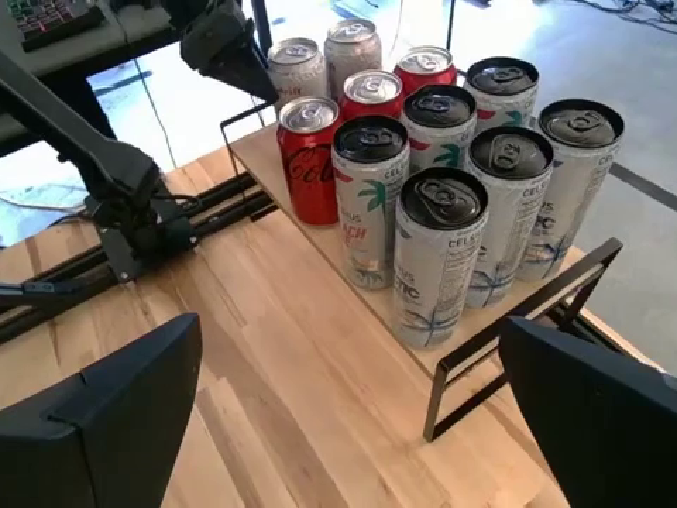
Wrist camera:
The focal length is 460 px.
Is the gap between the camera and the surface at 657,416 smaller than 3 cm? Write 1 for yes and 0 for no.
Answer:
0
Depth of the surface at 586,270 from the viewer? Use centimetres.
Answer:
39.9 cm
Q: distance between the surface at 586,270 and the surface at 268,450? Use centimetres.
Answer:
36.1 cm
depth of the surface at 514,44
Use centimetres.
Answer:
260.4 cm
